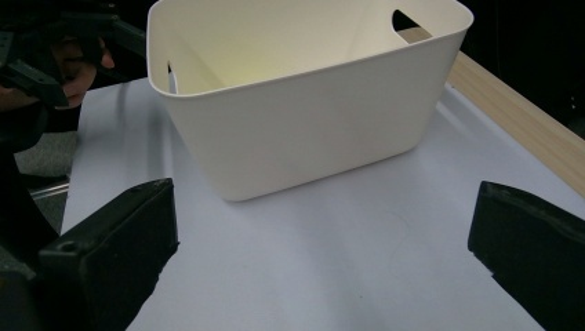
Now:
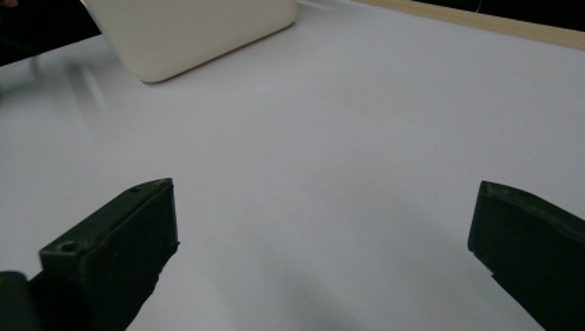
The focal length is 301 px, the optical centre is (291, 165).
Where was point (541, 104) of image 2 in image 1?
out of view
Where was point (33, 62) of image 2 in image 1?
[121, 95]
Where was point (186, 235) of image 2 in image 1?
out of view
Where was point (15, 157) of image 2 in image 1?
hidden
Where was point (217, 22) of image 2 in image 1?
[322, 156]
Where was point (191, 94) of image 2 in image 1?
[269, 243]
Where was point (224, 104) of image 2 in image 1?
[304, 287]
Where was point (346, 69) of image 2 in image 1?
[469, 289]
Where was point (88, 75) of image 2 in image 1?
[168, 143]
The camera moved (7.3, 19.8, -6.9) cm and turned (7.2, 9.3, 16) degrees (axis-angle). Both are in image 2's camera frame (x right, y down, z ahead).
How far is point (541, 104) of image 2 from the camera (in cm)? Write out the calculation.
Match in image 1: out of view, so can't triangulate
Depth by eye ≈ 23.7 cm
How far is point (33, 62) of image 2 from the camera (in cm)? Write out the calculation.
Match in image 1: (121, 95)
Lens distortion: small
Corrected for the turn = (121, 95) rotated by (-7.2, -9.3, -16) degrees = (43, 189)
Shift in y = 189 − 62 = 127 px
Pixels from centre = 189 − 165 = 24 px
Depth = (focal length × move down − pixels from centre × move ahead) / shift = (301 × 19.8 − 24 × (-6.9)) / 127 = (5959.8 − (-165.6)) / 127 = 6125.4 / 127 = 48.2 cm
